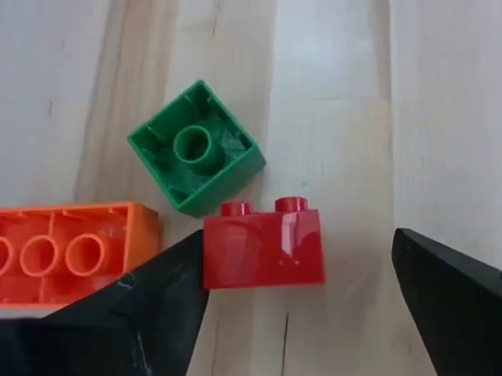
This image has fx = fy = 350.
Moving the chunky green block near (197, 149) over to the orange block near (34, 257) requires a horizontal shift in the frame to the left.
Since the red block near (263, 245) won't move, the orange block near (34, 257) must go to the right in the image to meet it.
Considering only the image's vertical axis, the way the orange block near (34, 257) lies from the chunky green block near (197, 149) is down.
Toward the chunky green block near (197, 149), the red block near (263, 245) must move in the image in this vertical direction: up.
